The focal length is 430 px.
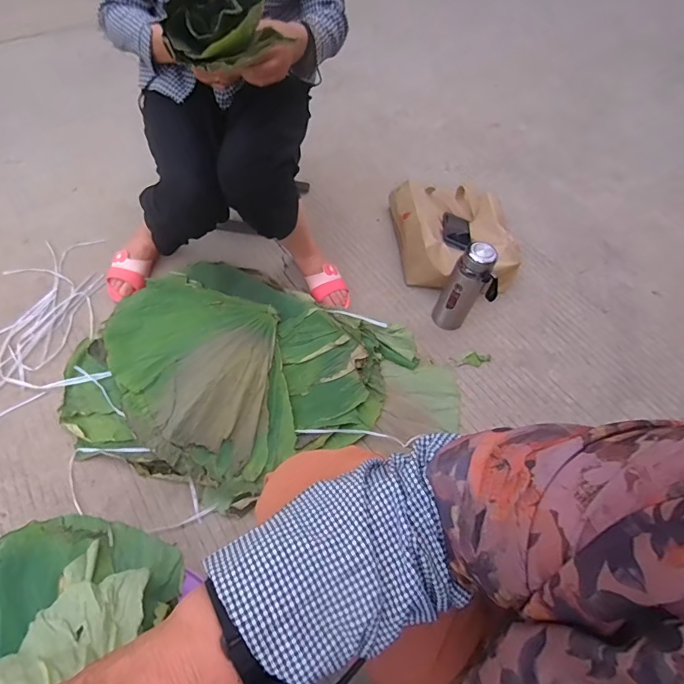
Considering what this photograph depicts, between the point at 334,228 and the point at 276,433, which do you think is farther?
the point at 334,228

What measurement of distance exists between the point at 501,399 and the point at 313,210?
0.80 metres

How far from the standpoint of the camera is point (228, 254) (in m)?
1.21

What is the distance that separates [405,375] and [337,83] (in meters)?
1.54

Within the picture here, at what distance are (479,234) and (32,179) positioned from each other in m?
1.46

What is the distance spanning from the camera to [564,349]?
46.33 inches

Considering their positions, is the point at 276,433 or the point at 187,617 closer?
the point at 187,617

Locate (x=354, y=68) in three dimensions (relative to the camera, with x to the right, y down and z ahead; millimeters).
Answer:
(55, -1287, 1993)

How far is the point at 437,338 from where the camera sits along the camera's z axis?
44.87 inches

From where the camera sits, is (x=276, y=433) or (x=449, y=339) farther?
(x=449, y=339)

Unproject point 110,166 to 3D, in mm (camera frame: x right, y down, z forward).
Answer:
(-815, -618, 1420)

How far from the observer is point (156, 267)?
113.7cm

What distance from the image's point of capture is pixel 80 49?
1.92 m

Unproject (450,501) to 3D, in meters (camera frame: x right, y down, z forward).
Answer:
(0.071, 0.106, 0.303)

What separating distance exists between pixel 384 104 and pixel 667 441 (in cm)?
194.5

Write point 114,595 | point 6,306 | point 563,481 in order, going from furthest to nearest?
point 6,306 > point 114,595 > point 563,481

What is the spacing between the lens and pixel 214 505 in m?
0.83

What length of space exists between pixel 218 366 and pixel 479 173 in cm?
127.6

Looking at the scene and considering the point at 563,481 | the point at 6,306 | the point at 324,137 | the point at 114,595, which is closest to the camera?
the point at 563,481

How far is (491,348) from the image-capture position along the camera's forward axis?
1.14 metres

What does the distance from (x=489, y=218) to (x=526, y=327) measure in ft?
1.15

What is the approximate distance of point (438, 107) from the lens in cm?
176.7

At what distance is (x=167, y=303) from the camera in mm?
990
